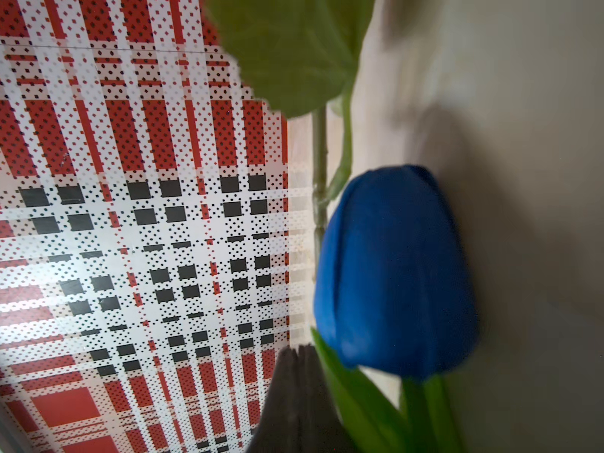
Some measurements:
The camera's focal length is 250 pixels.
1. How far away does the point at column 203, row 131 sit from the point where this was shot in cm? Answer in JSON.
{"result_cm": 28.9}
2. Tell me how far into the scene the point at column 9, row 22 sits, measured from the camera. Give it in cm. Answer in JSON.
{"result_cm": 21.4}
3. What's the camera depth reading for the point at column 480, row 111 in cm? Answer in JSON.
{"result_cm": 5.0}
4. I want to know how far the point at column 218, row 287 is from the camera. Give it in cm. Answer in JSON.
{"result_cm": 37.2}
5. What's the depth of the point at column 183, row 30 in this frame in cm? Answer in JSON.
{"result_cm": 25.0}
